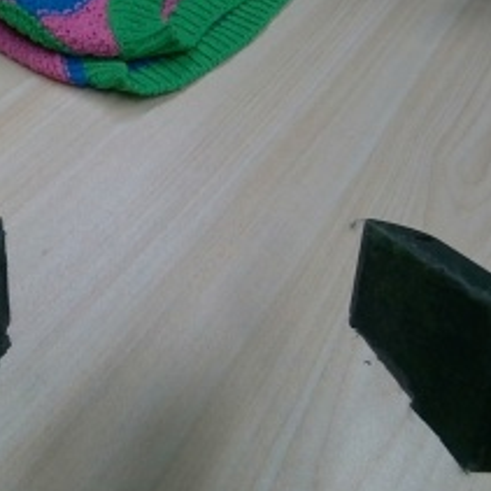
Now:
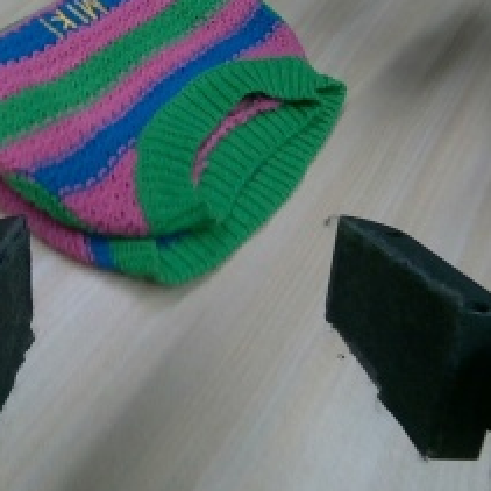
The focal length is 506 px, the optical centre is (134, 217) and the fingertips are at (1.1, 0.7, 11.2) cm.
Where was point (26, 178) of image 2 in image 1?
[8, 0]
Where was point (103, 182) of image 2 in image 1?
[78, 13]
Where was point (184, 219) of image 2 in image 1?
[151, 42]
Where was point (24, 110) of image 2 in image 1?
out of view
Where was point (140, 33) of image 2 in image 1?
out of view
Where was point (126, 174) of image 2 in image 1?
[99, 7]
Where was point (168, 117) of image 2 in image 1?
out of view
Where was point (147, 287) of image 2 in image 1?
[118, 100]
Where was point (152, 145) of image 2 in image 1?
out of view
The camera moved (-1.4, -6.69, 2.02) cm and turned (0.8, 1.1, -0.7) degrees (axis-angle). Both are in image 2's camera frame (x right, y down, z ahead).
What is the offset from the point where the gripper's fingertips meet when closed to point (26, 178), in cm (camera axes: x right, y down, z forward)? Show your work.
Match in image 1: (8, 0)
Lens distortion: small
Without the rotation = (8, 0) rotated by (-0.8, -1.1, 0.7) degrees = (1, 6)
Shift in y = 6 − 178 = -172 px
Pixels from centre = 6 − 217 = -211 px
Depth = (focal length × move down − pixels from centre × move ahead) / shift = (506 × (-6.69) − (-211) × 2.02) / (-172) = (-3385.14 − (-426.22)) / (-172) = -2958.92 / (-172) = 17.2 cm
Right of the camera = (x − centre x) × depth / focal length = (26 − 134) × 17.2 / 506 = -3.7 cm
Down from the camera = (y − centre y) × depth / focal length = (178 − 217) × 17.2 / 506 = -1.3 cm
Offset = (right, down, depth) − fingertips = (-3.7, -1.3, 17.2) − (1.1, 0.7, 11.2) = (-4.8, -2.0, 6.0) cm
Between the fingers? no
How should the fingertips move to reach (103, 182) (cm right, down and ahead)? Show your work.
Match in image 1: (78, 13)
Lens distortion: small
Without the rotation = (78, 13) rotated by (-0.8, -1.1, 0.7) degrees = (71, 20)
Shift in y = 20 − 182 = -162 px
Pixels from centre = 20 − 217 = -197 px
Depth = (focal length × move down − pixels from centre × move ahead) / shift = (506 × (-6.69) − (-197) × 2.02) / (-162) = (-3385.14 − (-397.94)) / (-162) = -2987.2 / (-162) = 18.4 cm
Right of the camera = (x − centre x) × depth / focal length = (103 − 134) × 18.4 / 506 = -1.1 cm
Down from the camera = (y − centre y) × depth / focal length = (182 − 217) × 18.4 / 506 = -1.3 cm
Offset = (right, down, depth) − fingertips = (-1.1, -1.3, 18.4) − (1.1, 0.7, 11.2) = (-2.2, -2.0, 7.2) cm
Between the fingers? no
